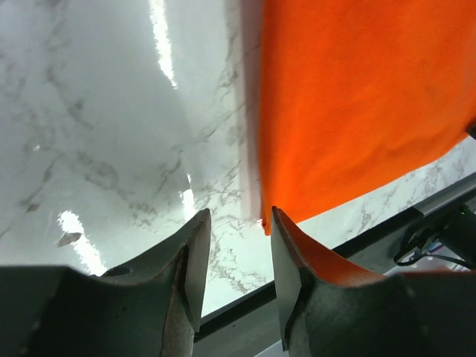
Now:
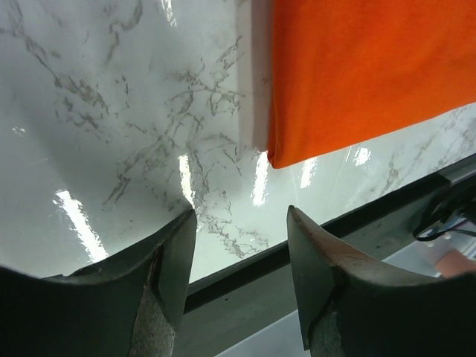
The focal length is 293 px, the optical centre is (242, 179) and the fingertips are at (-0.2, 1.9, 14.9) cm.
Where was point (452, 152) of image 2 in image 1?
[418, 193]
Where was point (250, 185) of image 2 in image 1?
[249, 242]
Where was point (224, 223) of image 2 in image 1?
[231, 270]
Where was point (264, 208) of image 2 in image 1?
[261, 256]
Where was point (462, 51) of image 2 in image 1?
[399, 143]
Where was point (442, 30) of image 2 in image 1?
[380, 136]
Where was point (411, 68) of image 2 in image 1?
[359, 162]
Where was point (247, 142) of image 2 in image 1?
[246, 216]
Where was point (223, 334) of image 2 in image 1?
[231, 355]
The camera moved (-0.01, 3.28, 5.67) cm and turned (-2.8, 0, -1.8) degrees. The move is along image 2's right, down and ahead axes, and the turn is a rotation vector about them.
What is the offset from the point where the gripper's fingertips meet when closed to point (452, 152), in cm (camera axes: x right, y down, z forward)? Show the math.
Match in image 1: (418, 193)
Lens distortion: small
Without the rotation = (418, 193) rotated by (2.8, 0, 1.8) degrees = (417, 184)
Disparity in x = 417 - 452 = -35 px
Pixels from centre = 417 - 242 = 175 px
Depth = (focal length * move right - pixels from centre * move ahead) / disparity = (293 * (-0.01) - 175 * 5.67) / (-35) = (-2.93 - 992.25) / (-35) = -995.18 / (-35) = 28.4 cm
Right of the camera ~ 20.7 cm
Down from the camera ~ -2.7 cm
Offset = (right, down, depth) - fingertips = (20.7, -2.7, 28.4) - (-0.2, 1.9, 14.9) = (20.9, -4.6, 13.5) cm
If I closed now, would that point be between the fingertips? no
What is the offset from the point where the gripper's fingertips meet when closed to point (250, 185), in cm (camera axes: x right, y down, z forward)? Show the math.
Match in image 1: (249, 242)
Lens distortion: small
Without the rotation = (249, 242) rotated by (2.8, 0, 1.8) degrees = (247, 227)
Disparity in y = 227 - 185 = 42 px
Pixels from centre = 227 - 179 = 48 px
Depth = (focal length * move down - pixels from centre * move ahead) / disparity = (293 * 3.28 - 48 * 5.67) / 42 = (961.04 - 272.16) / 42 = 688.88 / 42 = 16.4 cm
Right of the camera = (x - centre x) * depth / focal length = (250 - 242) * 16.4 / 293 = 0.4 cm
Down from the camera = (y - centre y) * depth / focal length = (185 - 179) * 16.4 / 293 = 0.3 cm
Offset = (right, down, depth) - fingertips = (0.4, 0.3, 16.4) - (-0.2, 1.9, 14.9) = (0.6, -1.6, 1.5) cm
If I closed now, would that point be between the fingertips? no
